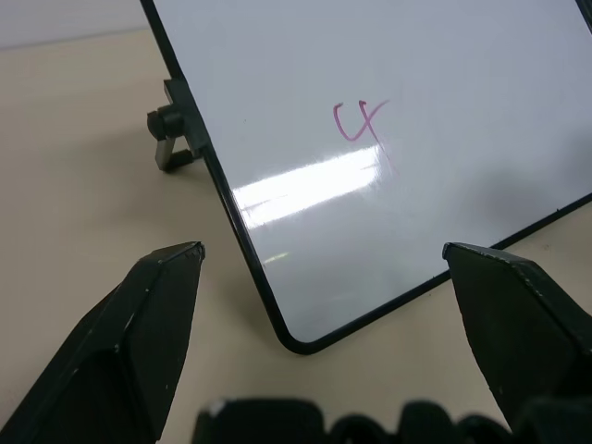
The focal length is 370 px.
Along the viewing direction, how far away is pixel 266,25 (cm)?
approx. 17.4 centimeters
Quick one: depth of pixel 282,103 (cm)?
approx. 16.9 centimeters
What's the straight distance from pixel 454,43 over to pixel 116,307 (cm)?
approx. 22.2 centimeters
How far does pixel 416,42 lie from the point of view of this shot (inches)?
approx. 7.8 inches
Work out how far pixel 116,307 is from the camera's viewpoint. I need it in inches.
approx. 2.6 inches
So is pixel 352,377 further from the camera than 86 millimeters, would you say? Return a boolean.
true
